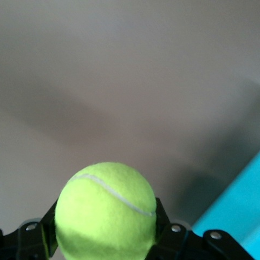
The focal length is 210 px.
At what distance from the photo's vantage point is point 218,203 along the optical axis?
309 mm

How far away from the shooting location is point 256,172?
0.278m

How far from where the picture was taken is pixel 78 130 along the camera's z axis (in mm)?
312

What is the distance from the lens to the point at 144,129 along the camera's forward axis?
299 millimetres

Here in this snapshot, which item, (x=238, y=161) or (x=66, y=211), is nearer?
(x=66, y=211)

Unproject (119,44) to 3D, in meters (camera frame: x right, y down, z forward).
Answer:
(-0.014, -0.111, 0.269)

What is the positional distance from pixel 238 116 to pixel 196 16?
0.136 metres

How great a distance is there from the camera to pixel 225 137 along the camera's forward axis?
0.944ft

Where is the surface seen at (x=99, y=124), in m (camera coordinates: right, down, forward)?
(-0.045, -0.008, 0.305)

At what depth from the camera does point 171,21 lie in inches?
10.02

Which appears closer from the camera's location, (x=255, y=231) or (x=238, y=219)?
(x=255, y=231)

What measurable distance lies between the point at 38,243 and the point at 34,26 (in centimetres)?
27.6

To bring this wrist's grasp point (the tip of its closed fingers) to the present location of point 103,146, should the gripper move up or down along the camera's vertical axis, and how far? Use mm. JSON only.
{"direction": "up", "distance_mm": 36}

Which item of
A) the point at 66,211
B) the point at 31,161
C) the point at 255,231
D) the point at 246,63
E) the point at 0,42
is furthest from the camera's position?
the point at 31,161

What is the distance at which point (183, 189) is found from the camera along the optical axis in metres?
0.319

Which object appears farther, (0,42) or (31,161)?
(31,161)

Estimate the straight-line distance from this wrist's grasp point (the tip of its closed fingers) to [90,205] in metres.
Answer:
0.043

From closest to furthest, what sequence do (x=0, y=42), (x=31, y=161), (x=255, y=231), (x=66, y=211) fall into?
(x=66, y=211)
(x=255, y=231)
(x=0, y=42)
(x=31, y=161)

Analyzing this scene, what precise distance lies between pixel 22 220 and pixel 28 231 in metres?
0.328

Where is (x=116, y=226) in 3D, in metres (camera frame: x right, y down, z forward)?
(-0.008, 0.056, 0.121)

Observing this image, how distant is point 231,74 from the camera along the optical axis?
264 mm

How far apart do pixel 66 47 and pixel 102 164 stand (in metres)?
0.199

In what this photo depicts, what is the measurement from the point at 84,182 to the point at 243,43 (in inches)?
9.64

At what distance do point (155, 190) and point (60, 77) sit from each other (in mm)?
218

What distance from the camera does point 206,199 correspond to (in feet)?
1.045

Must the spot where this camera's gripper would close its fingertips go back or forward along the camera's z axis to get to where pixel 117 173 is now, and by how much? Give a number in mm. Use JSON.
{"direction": "back", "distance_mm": 21}

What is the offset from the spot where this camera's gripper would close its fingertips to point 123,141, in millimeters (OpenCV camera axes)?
(5, -44, 145)
